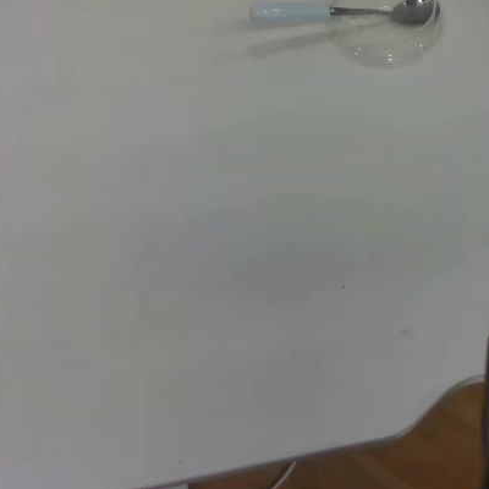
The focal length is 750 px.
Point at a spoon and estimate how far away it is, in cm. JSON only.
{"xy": [413, 12], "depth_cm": 59.2}
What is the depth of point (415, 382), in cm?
46.9
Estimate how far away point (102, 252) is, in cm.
50.3
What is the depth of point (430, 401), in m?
0.464
